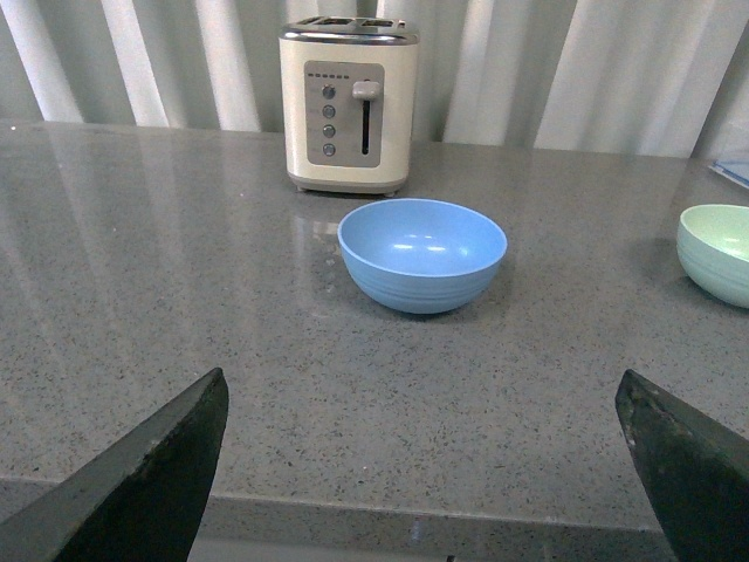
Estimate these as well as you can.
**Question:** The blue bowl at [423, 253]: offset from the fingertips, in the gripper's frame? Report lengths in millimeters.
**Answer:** right: 37 millimeters, down: 122 millimeters and forward: 318 millimeters

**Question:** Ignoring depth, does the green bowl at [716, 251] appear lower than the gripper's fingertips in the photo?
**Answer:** no

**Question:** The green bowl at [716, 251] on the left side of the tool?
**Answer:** no

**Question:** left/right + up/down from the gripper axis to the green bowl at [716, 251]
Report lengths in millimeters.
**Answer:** right: 271 millimeters and down: 93 millimeters

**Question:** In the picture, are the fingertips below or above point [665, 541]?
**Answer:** above

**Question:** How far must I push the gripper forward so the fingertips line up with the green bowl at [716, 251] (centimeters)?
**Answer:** 26.3 centimeters

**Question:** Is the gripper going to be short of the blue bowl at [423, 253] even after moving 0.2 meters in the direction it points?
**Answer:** yes

